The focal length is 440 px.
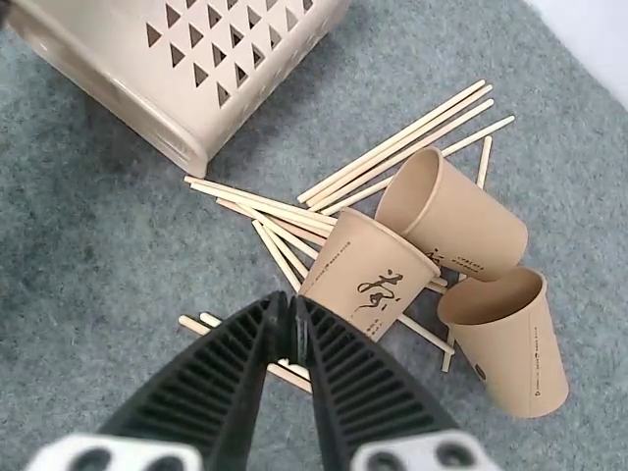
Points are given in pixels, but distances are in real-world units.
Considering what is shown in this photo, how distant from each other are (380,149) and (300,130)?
6.4cm

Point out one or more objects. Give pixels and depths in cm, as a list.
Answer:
- basket [186,69]: 23.3 cm

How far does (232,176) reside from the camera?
31.3cm

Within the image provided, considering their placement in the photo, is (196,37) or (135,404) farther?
(196,37)

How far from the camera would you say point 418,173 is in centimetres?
31.5

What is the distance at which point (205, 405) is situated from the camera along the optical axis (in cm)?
8.9

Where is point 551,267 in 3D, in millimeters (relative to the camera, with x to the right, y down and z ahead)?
(202, 30, 374)

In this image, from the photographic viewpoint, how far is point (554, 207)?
383 millimetres

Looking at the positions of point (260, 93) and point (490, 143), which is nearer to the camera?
point (260, 93)

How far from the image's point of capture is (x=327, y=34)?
349 millimetres

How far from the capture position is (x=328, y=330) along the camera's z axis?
11.8cm

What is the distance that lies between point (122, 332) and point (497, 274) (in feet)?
0.81

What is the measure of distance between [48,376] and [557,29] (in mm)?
488

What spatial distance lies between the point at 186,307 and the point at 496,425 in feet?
0.81

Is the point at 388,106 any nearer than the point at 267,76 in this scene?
No

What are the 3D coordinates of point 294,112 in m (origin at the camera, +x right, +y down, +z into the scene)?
(-0.011, -0.089, 0.333)

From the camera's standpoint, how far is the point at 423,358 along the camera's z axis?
0.33 meters

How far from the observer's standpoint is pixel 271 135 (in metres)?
0.33
